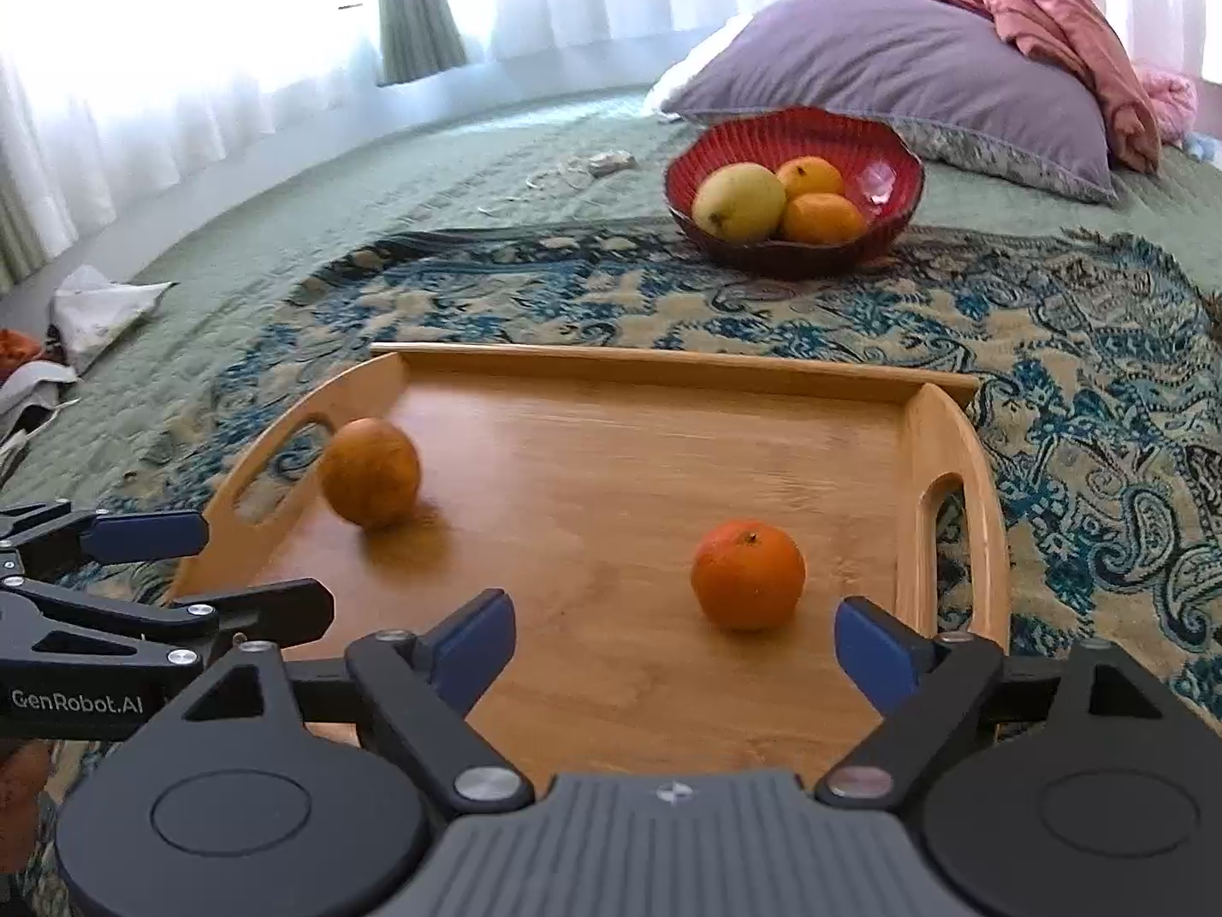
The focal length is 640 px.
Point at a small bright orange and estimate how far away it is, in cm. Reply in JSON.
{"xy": [747, 575], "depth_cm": 21.4}
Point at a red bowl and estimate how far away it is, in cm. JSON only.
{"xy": [891, 158], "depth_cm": 49.5}
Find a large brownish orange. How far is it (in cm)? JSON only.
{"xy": [370, 473], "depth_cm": 26.5}
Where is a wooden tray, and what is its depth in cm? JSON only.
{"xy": [600, 432], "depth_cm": 33.1}
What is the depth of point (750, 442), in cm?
31.4
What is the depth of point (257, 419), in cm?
39.6
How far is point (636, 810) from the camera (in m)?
0.054
